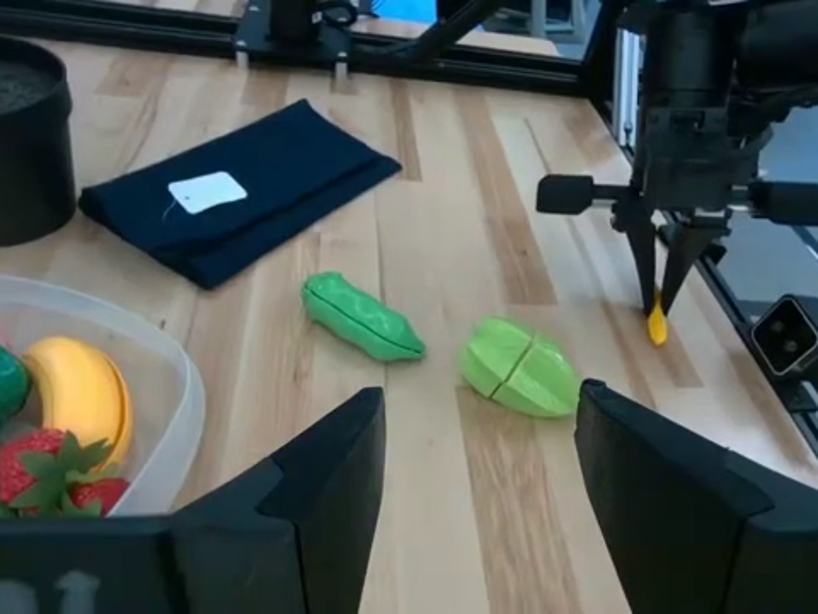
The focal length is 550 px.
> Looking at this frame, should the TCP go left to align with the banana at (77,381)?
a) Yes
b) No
a
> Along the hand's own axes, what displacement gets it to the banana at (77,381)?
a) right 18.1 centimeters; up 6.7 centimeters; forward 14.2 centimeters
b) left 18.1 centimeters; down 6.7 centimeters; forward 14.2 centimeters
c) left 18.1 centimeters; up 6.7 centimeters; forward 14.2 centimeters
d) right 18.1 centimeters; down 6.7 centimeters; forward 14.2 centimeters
b
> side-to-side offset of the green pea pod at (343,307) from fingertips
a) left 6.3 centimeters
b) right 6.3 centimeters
a
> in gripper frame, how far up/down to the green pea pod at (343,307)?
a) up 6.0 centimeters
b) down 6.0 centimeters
b
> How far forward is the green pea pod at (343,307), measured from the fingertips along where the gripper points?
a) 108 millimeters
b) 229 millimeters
b
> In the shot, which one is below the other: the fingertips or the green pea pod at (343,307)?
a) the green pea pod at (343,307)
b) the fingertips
b
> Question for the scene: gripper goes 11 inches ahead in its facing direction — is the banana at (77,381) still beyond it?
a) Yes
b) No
b
